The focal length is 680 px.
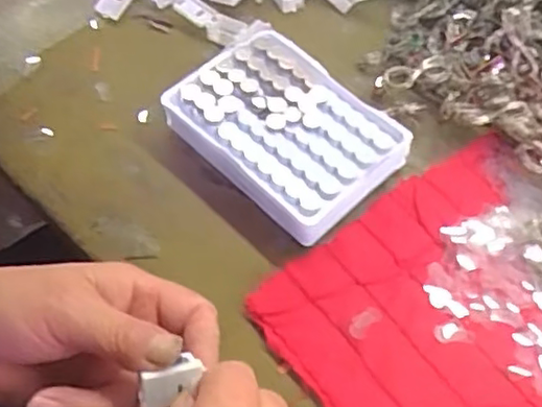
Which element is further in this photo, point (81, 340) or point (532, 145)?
point (532, 145)

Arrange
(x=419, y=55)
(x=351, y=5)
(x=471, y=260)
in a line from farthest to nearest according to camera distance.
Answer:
(x=351, y=5) > (x=419, y=55) > (x=471, y=260)

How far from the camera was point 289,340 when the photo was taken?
0.38 m

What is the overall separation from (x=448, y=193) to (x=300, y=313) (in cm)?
12.7

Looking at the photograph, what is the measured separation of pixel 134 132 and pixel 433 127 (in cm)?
20.4

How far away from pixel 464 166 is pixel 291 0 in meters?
0.20

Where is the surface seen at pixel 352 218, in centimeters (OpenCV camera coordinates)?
(5.2, 1.0, 42.6)

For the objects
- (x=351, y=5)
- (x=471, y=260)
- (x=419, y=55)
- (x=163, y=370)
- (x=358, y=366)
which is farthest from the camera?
(x=351, y=5)

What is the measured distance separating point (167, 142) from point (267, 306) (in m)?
0.13

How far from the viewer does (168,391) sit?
296 mm

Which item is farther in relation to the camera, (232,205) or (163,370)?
(232,205)

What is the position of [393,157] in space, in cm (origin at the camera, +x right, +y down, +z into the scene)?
(7.7, -2.9, 42.1)

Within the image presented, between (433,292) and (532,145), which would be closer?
(433,292)

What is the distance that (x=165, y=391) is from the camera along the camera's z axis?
0.969 feet

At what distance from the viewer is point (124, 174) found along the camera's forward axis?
436 mm

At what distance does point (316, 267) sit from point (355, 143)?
0.275 ft

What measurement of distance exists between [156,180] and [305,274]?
0.379ft

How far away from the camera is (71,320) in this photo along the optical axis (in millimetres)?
295

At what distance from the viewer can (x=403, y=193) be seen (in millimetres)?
427

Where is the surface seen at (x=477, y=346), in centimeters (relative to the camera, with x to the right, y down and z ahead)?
(11.6, 8.1, 37.4)

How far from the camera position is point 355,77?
502mm

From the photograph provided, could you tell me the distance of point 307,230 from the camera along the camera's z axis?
1.298 feet

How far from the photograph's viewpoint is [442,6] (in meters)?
0.51
